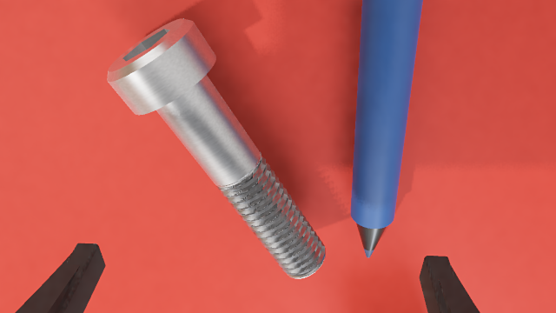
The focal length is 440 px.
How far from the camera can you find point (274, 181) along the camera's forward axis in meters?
0.13

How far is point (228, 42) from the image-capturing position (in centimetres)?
11.7

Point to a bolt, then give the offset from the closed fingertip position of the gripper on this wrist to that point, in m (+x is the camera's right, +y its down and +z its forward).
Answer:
[215, 138], offset (-0.011, -0.030, 0.002)

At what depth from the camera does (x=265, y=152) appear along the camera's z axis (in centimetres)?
13.7

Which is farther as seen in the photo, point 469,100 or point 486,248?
point 486,248

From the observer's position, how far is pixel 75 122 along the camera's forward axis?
13.1 centimetres

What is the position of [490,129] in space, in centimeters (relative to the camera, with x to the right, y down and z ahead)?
(6.3, -0.8, 13.1)

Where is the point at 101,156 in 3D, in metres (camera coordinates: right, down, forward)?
(-0.055, 0.000, 0.138)

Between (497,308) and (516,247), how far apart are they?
3.5 centimetres

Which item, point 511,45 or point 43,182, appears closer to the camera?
point 511,45

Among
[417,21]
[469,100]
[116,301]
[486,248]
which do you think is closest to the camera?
[417,21]

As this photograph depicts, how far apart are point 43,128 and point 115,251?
0.176 feet

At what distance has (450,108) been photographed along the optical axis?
127 millimetres

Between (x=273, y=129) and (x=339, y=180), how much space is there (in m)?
0.03

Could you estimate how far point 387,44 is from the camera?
0.10 meters

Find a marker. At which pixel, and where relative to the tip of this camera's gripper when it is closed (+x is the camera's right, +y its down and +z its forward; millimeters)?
[381, 111], offset (31, -37, 3)

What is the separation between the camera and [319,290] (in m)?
0.17

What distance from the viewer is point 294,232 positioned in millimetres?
132

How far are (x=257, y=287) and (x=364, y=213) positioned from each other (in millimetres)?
62
